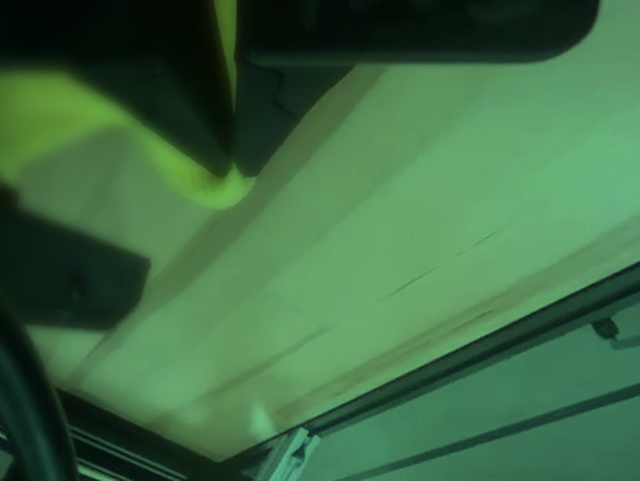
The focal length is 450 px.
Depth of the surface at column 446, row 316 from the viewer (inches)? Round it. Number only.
9

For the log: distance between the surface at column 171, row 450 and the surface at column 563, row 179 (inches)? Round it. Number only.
13

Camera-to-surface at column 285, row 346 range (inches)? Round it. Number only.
10

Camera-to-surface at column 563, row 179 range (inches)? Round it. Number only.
7

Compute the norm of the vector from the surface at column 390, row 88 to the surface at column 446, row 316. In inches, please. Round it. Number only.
5

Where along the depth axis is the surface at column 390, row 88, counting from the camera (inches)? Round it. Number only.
6

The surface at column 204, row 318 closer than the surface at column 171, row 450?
yes

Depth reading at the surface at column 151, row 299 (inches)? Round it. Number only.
10

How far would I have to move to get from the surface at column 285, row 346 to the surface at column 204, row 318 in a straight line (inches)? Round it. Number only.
2

